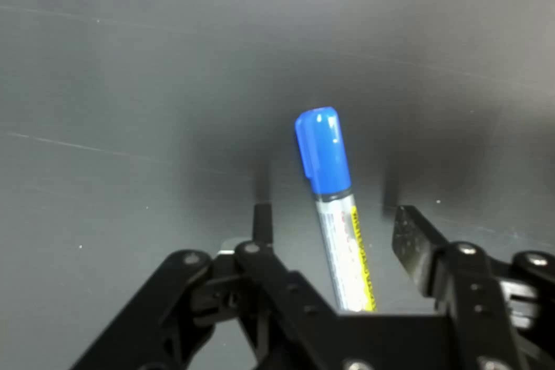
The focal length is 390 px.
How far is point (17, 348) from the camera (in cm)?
22.4
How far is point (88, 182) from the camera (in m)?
0.19
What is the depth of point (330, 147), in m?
0.17
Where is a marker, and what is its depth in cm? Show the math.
Position in the image: (337, 212)
Opposite edges: (319, 215), (356, 207)
Size in the image = √((356 - 319)² + (215 - 207)²) = 38 px
Physical size ≈ 1.7 cm
Distance from the camera = focal length × physical size / size in the image = 390 × 1.7 / 38 = 17.4 cm
